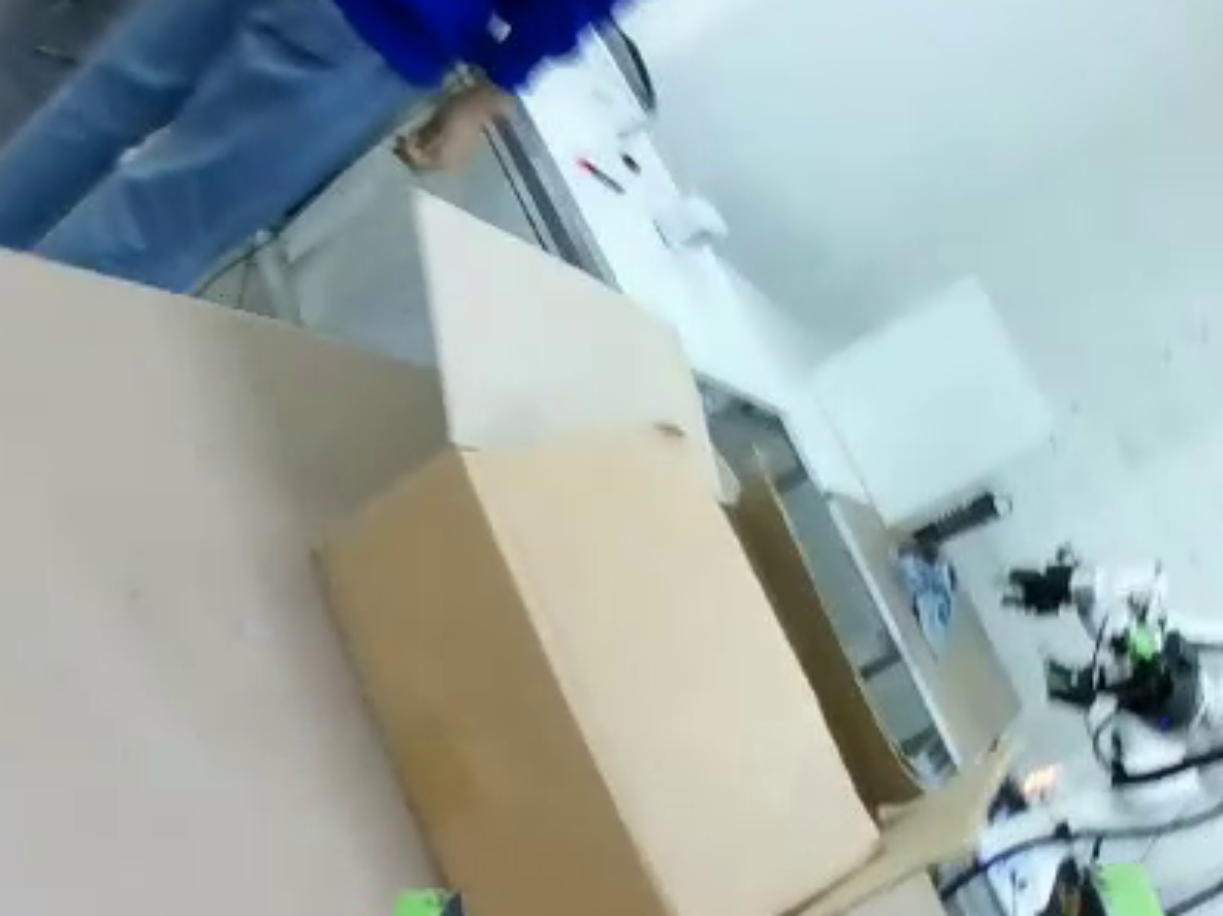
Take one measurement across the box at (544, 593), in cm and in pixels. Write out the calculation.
Real size ~ 18.7 cm
Edge pixels: (361, 673), (725, 515)
Size in the image = sqrt((725 - 361)**2 + (673 - 515)**2) = 397 px
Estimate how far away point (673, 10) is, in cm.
195.0
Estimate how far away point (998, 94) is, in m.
2.701
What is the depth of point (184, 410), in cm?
48.2
